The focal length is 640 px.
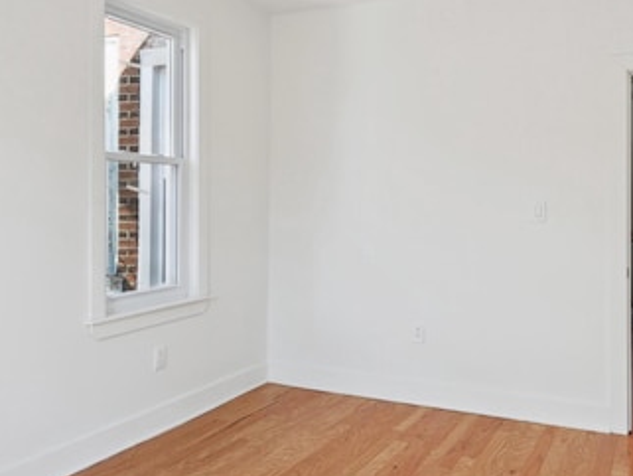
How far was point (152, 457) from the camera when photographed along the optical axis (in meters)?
3.26

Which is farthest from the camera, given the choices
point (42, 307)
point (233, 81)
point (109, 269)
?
point (233, 81)

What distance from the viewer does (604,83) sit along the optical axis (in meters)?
3.39

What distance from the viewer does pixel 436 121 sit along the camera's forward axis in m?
3.89

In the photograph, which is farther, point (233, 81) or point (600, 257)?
point (233, 81)

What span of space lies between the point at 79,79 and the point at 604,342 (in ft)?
9.82

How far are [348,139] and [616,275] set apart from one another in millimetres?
1846

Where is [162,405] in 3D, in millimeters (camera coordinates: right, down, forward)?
(-828, 908, 3617)

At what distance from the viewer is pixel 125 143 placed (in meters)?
3.48

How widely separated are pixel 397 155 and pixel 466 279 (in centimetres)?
89

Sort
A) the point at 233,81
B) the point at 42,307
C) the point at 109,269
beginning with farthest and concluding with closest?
1. the point at 233,81
2. the point at 109,269
3. the point at 42,307

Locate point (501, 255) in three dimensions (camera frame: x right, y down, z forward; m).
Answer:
(1.09, 0.10, 3.72)

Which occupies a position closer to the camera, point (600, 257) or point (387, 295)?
point (600, 257)

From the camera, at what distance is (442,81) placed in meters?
3.86

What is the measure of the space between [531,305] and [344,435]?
4.22 feet

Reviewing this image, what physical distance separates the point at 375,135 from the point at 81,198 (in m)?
1.86

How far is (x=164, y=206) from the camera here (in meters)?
3.82

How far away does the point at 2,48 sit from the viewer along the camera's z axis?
2.69m

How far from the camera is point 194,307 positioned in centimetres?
384

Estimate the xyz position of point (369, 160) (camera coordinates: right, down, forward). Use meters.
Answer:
(0.35, -0.50, 4.15)

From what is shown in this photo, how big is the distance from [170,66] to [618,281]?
9.15 feet

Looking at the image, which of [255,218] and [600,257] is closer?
[600,257]

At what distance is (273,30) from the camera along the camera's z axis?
4473 mm
